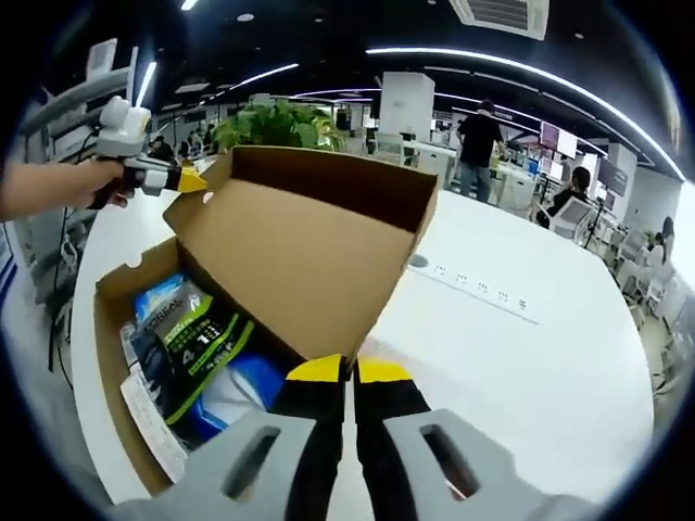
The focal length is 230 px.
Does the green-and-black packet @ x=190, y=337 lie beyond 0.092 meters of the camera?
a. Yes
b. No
a
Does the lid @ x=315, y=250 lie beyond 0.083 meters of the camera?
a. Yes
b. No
a
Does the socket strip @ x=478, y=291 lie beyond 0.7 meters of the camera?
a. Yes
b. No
b
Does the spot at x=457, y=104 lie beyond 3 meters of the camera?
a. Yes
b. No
a
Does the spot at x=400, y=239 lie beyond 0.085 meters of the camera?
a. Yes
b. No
a
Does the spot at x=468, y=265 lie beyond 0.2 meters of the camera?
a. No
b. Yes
b
